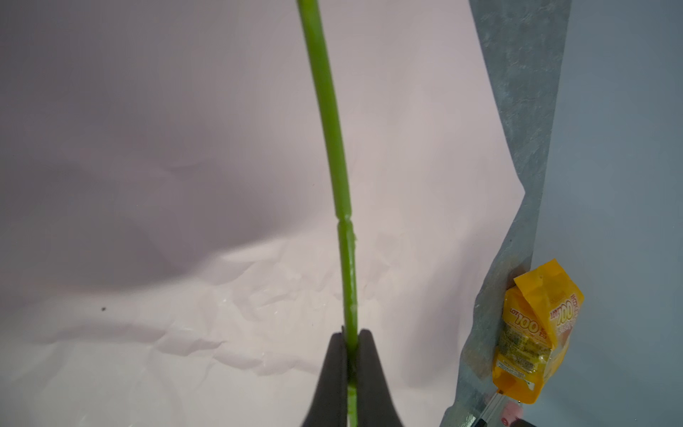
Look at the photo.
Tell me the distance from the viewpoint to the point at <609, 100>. It's roughly 31 cm from the lens.
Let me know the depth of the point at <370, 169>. I'd estimate 15 cm.
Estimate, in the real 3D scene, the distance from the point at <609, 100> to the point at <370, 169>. ~38 cm
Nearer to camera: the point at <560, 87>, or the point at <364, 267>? The point at <364, 267> is in front.
